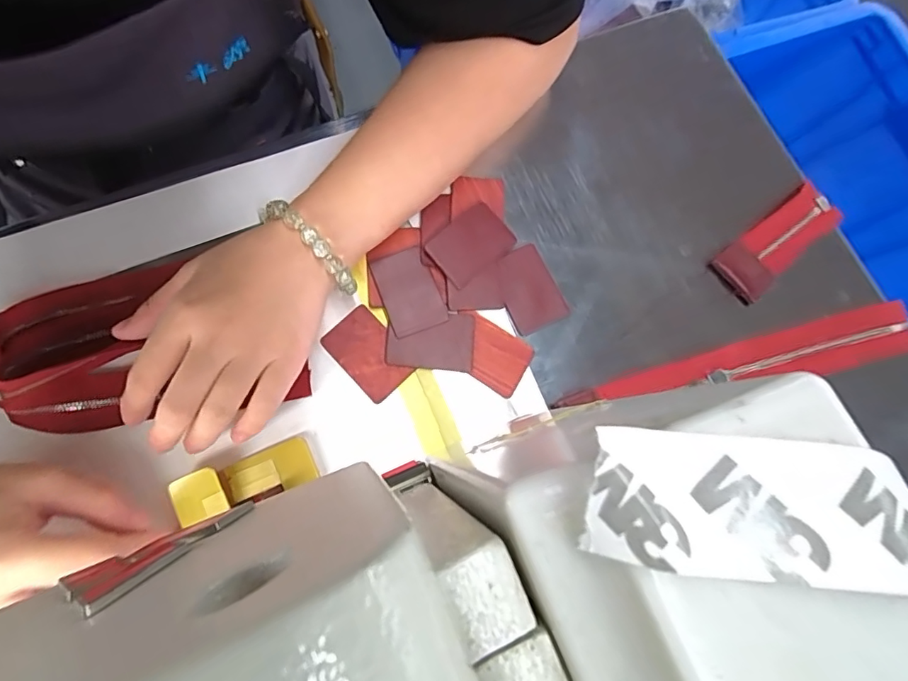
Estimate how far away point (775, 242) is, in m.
0.33
